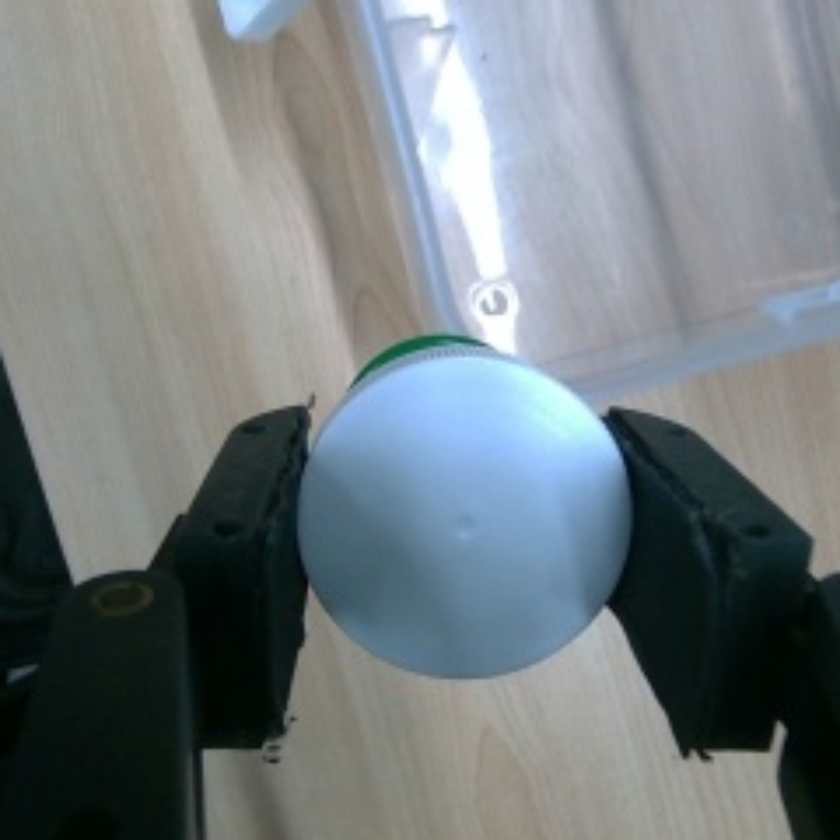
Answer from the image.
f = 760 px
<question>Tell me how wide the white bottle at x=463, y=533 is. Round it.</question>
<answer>~0.04 m.</answer>
